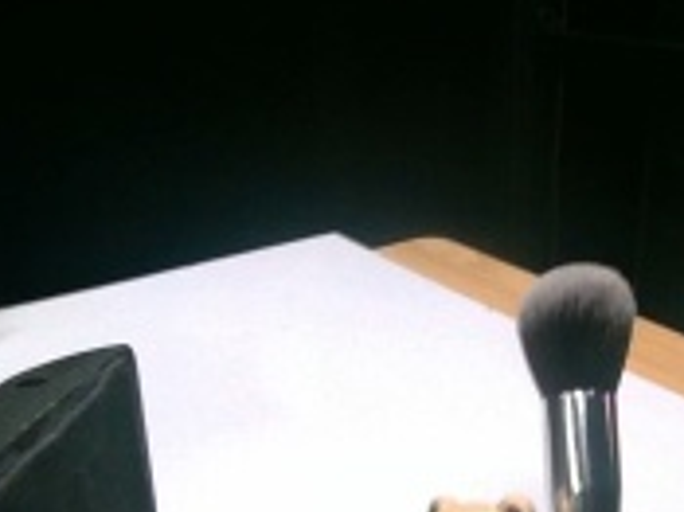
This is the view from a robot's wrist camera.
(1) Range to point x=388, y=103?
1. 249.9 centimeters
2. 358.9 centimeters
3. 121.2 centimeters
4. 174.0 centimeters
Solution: 3.
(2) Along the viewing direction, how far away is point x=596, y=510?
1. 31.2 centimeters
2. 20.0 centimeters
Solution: 2.
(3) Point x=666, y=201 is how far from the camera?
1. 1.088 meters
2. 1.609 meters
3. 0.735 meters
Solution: 2.
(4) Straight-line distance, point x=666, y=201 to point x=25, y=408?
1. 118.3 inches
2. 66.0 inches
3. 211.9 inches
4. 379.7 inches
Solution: 2.
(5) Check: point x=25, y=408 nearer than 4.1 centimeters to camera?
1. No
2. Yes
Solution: 1.
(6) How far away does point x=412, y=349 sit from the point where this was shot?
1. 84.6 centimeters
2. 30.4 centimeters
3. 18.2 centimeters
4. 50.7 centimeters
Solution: 4.
